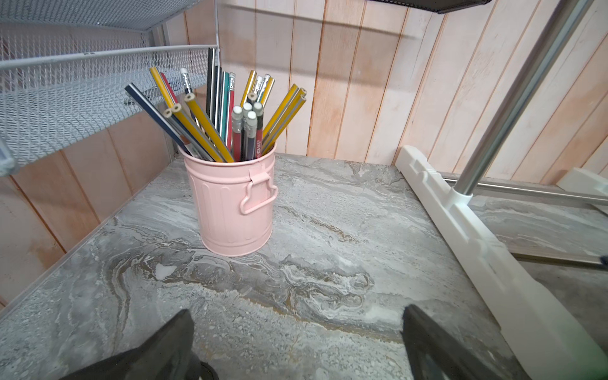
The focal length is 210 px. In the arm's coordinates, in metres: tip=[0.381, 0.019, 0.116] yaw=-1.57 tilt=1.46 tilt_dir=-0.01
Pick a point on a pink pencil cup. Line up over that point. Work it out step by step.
Pink pencil cup: pixel (235, 192)
Going straight down, the gripper lands: below the image
Gap right in the image: about -0.058 m
Gap up in the image: about 0.115 m
Image right, in the arm's axes = (cos(yaw), sin(yaw)) = (cos(-1.57), sin(-1.57)) = (0.001, -1.000)
Image up, in the arm's axes = (-sin(yaw), cos(yaw)) = (1.000, 0.001)
Move = gap right * image right + gap up * image up = -0.058 * (0.001, -1.000) + 0.115 * (1.000, 0.001) = (0.115, 0.058) m
Target = tip + move = (0.381, 0.019) + (0.115, 0.058) = (0.496, 0.077) m
Distance to move = sqrt(0.115^2 + 0.058^2) = 0.129 m
Lined up before the move (within 0.02 m)? 0.129 >= 0.02, so no
